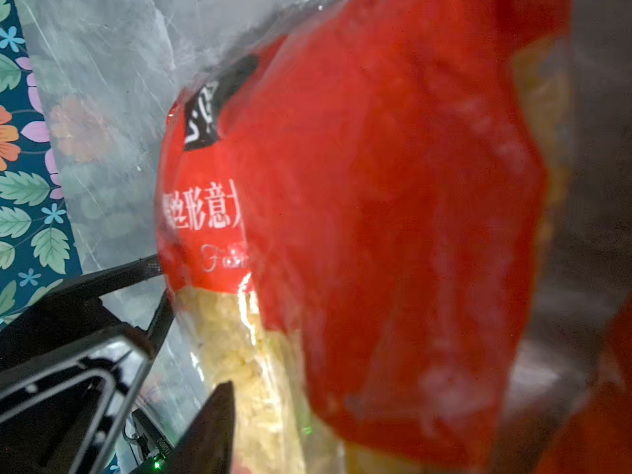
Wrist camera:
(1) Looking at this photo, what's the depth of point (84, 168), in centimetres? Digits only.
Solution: 35.9
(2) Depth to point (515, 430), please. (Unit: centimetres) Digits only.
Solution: 11.6
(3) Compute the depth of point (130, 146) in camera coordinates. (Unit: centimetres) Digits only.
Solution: 26.3
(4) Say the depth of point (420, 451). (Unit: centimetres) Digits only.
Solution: 7.5
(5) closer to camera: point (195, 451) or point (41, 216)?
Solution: point (195, 451)
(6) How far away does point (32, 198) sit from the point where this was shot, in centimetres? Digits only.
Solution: 48.9
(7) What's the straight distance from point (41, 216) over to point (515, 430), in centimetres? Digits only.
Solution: 66.2
